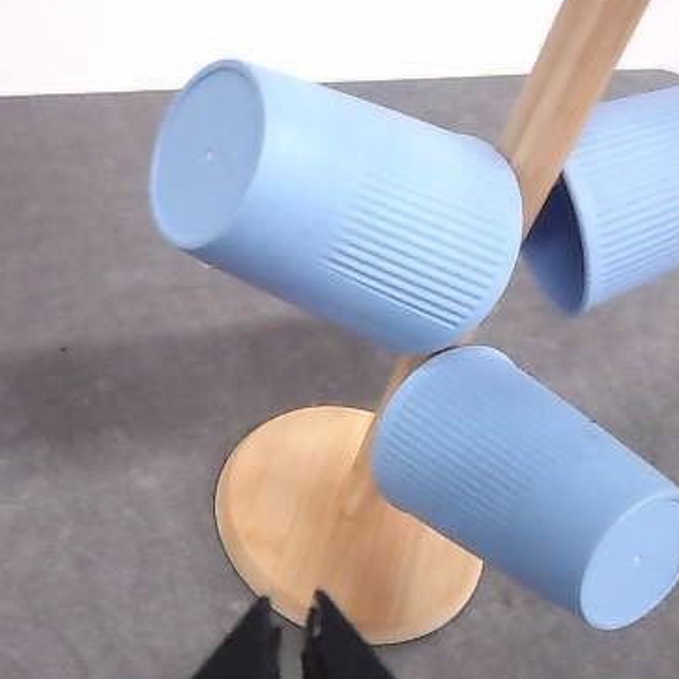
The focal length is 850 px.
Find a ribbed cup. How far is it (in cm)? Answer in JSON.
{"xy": [373, 216], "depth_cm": 26.1}
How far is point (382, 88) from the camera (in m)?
0.833
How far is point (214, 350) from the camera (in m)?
0.548
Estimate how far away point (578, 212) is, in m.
0.317
